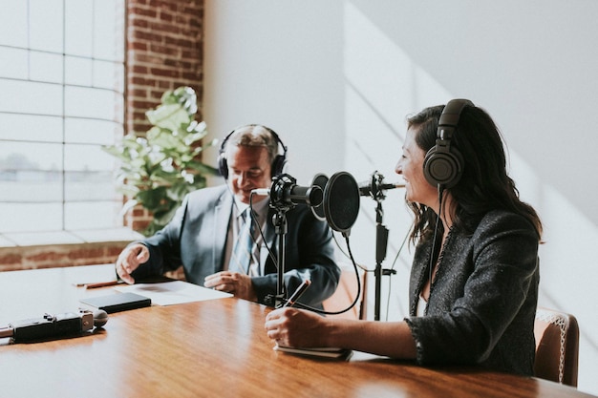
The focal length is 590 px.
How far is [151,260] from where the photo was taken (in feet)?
7.32

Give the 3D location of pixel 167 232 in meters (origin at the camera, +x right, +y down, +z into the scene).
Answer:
(-0.54, 0.14, 2.42)

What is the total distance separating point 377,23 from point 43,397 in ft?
8.43

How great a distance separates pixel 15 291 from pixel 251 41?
2613mm

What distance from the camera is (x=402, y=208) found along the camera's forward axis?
2984 mm

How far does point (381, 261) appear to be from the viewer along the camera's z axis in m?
1.84

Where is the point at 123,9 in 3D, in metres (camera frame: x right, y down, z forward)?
(-1.29, -1.40, 4.32)

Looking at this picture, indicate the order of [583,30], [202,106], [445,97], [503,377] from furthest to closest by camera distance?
[202,106], [445,97], [583,30], [503,377]

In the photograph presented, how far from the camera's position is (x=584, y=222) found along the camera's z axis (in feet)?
7.46

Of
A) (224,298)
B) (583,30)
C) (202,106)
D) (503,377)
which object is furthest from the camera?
(202,106)

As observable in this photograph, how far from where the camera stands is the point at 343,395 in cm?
105

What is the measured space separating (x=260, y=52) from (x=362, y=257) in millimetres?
1637

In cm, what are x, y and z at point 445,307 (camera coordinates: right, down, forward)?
(35, 26, 142)

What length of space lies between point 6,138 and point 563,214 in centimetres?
340

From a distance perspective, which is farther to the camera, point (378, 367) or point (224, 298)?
point (224, 298)

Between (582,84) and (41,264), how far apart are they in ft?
10.7

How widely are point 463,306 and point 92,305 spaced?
1084 mm

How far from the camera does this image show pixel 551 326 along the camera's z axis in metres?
1.50

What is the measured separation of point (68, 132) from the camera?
4145mm

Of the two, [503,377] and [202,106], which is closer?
[503,377]

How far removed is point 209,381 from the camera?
1124mm

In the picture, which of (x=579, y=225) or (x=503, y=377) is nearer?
(x=503, y=377)

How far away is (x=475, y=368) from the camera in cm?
122
